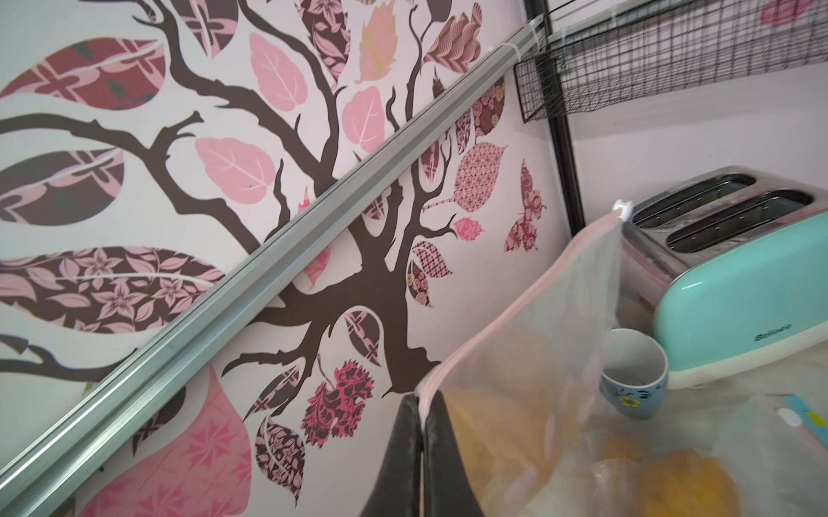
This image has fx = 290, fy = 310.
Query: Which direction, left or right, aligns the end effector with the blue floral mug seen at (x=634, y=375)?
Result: right
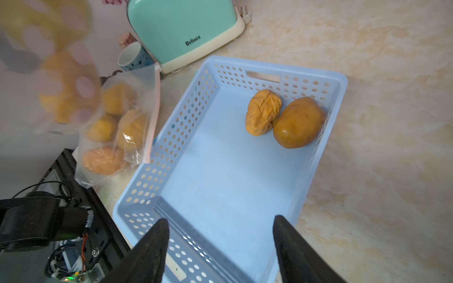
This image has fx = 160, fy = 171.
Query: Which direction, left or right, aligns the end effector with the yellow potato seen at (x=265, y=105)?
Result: right
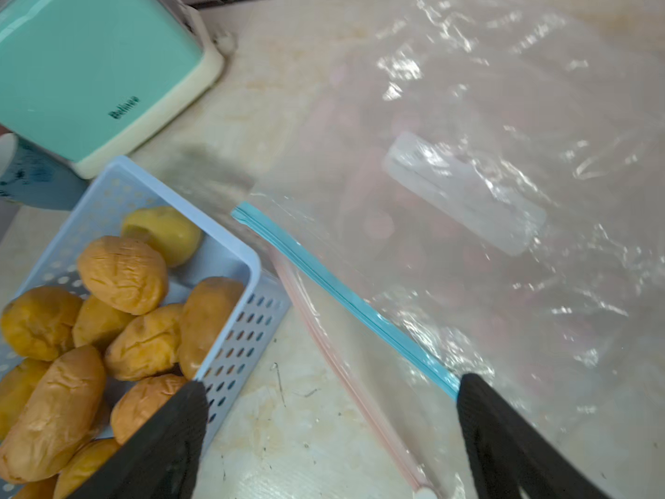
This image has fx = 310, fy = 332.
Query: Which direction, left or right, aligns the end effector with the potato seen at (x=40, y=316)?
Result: left
